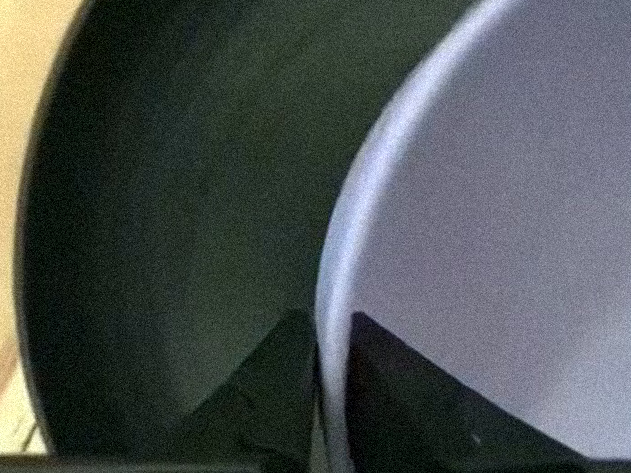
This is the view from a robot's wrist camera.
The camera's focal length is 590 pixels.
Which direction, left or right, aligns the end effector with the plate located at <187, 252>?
left
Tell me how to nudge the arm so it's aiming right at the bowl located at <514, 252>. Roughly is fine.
right 4 cm / up 1 cm
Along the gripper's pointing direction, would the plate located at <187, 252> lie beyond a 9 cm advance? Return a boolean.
false
